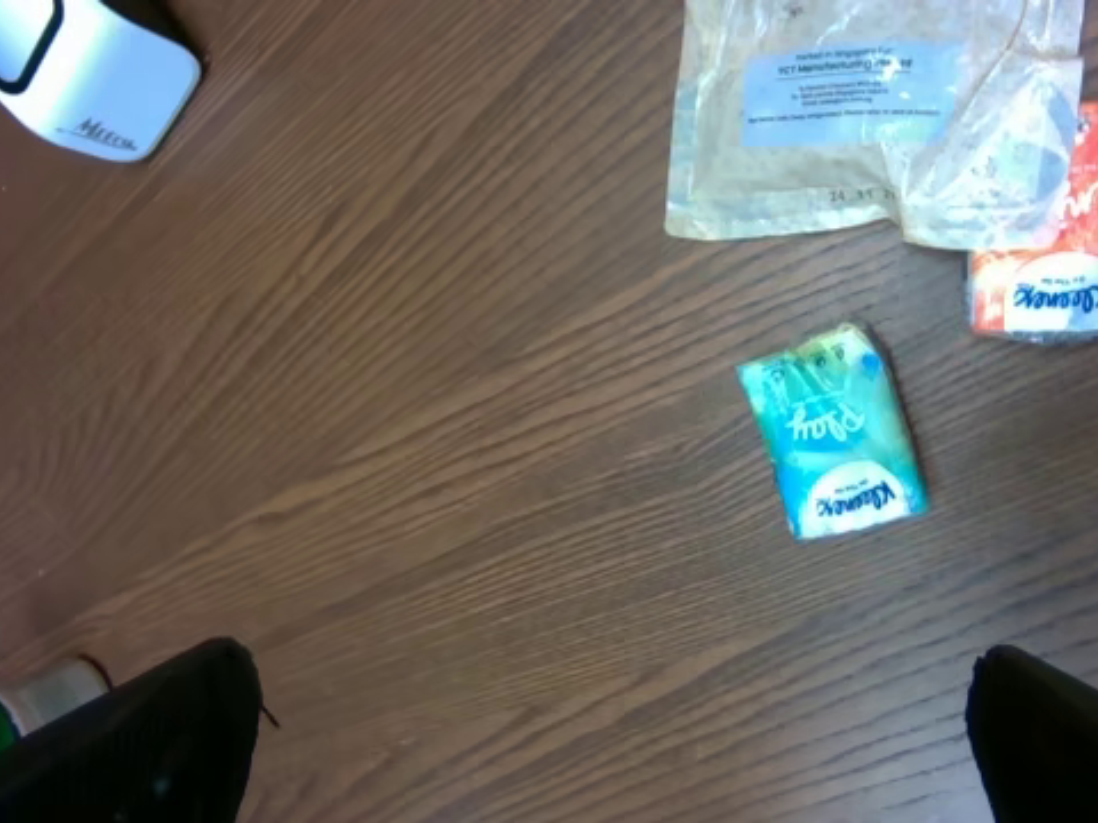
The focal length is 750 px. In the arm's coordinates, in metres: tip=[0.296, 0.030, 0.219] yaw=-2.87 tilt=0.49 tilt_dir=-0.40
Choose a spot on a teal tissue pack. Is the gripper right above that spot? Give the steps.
Teal tissue pack: pixel (820, 387)
Going straight down, the gripper lands at: (824, 439)
Error right in the image ≈ -0.002 m
Error up in the image ≈ 0.019 m
Image right, in the arm's axes = (cos(yaw), sin(yaw)) = (cos(-2.87), sin(-2.87)) = (-0.963, -0.268)
Image up, in the arm's axes = (-sin(yaw), cos(yaw)) = (0.268, -0.963)
Move = error right × image right + error up × image up = -0.002 × (-0.963, -0.268) + 0.019 × (0.268, -0.963) = (0.007, -0.018) m
Goal = tip + move = (0.296, 0.030) + (0.007, -0.018) = (0.303, 0.012) m
Distance to move = √(0.007² + (-0.018)²) = 0.019 m
Lined up (within 0.02 m)? 0.019 < 0.02, so yes
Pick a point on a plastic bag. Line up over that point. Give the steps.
Plastic bag: pixel (877, 110)
Going straight down, the gripper lands at: (824, 439)
Error right in the image ≈ 0.014 m
Error up in the image ≈ 0.116 m
Image right, in the arm's axes = (cos(yaw), sin(yaw)) = (cos(-2.87), sin(-2.87)) = (-0.963, -0.268)
Image up, in the arm's axes = (-sin(yaw), cos(yaw)) = (0.268, -0.963)
Move = error right × image right + error up × image up = 0.014 × (-0.963, -0.268) + 0.116 × (0.268, -0.963) = (0.018, -0.115) m
Goal = tip + move = (0.296, 0.030) + (0.018, -0.115) = (0.314, -0.085) m
Distance to move = √(0.018² + (-0.115)²) = 0.116 m
Lined up already (within 0.02 m)? 0.116 ≥ 0.02, so no
